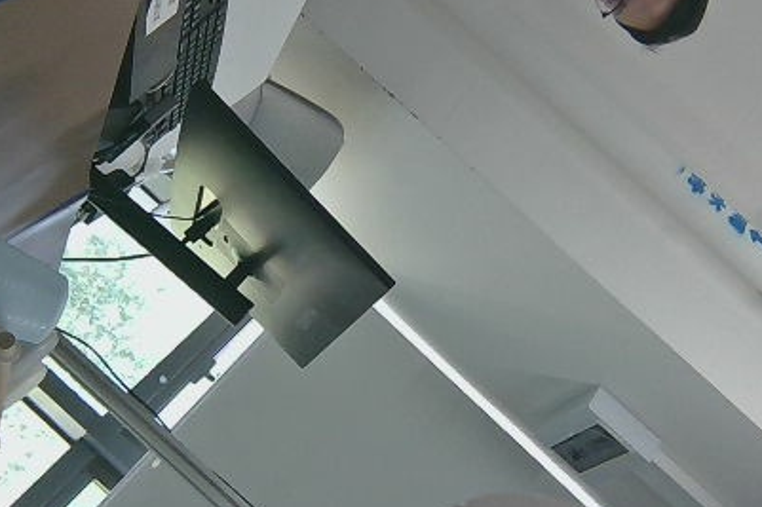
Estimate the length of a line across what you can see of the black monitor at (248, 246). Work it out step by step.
Real size: about 30.9 cm
Endpoints: (175, 169), (335, 337)
Size in the image = sqrt((335 - 175)^2 + (337 - 169)^2) = 232 px
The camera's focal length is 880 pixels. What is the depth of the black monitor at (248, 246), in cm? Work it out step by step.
Distance from the camera = focal length * real size / size in the image = 880 * 30.9 / 232 = 117.2 cm
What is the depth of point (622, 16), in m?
1.660
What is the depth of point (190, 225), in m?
1.259
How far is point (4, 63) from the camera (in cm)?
68.2
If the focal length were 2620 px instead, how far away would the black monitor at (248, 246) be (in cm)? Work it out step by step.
Distance from the camera = focal length * real size / size in the image = 2620 * 30.9 / 232 = 349.0 cm
